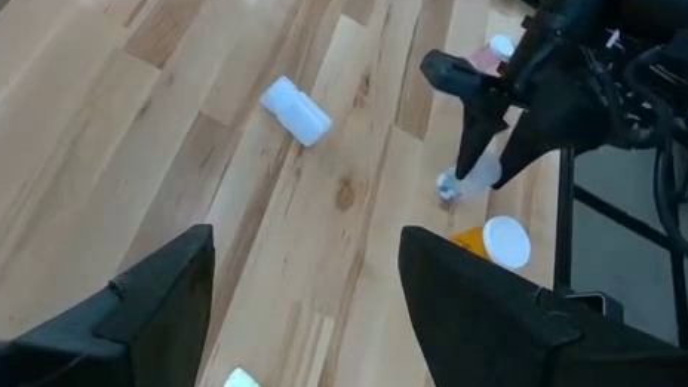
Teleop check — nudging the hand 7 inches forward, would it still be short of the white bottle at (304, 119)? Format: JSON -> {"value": true}
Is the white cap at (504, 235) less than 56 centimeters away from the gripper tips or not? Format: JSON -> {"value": true}
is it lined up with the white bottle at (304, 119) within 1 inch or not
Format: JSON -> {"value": false}
